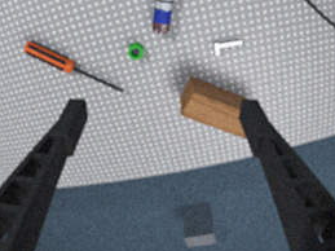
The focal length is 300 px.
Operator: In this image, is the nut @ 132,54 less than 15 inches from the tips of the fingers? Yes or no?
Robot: yes
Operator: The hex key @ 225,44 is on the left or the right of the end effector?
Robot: right
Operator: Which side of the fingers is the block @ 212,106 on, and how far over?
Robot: right 2.4 inches
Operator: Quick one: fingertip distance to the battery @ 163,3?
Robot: 9.3 inches
